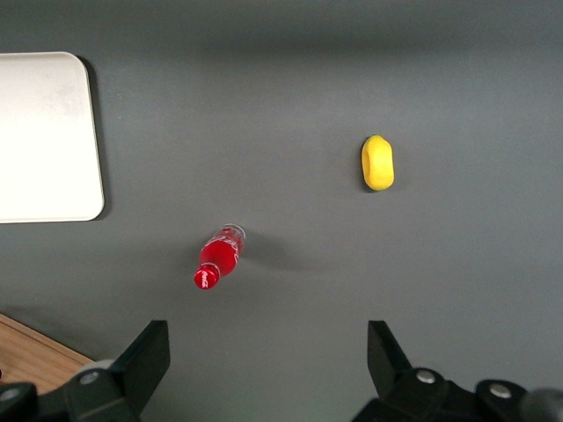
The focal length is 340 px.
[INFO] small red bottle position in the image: (219, 257)
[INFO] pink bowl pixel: not in this picture
